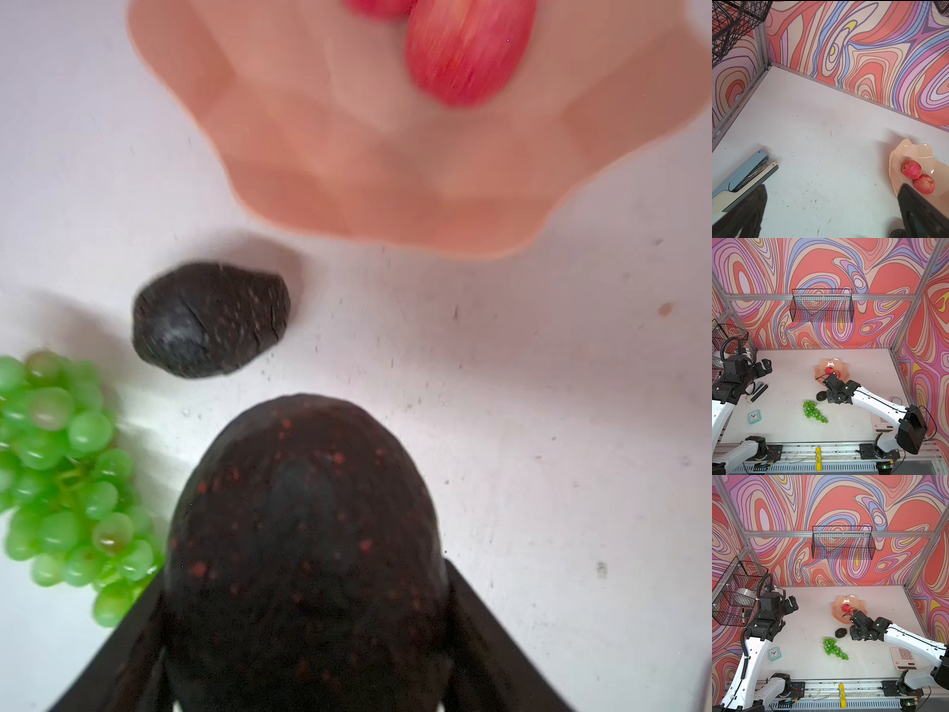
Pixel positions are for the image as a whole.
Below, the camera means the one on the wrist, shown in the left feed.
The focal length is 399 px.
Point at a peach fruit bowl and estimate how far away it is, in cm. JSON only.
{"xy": [369, 173], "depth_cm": 21.1}
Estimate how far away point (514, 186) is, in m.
0.185
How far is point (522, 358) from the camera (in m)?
0.221
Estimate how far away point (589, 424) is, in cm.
21.8
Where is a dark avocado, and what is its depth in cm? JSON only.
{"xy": [303, 523], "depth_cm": 6.5}
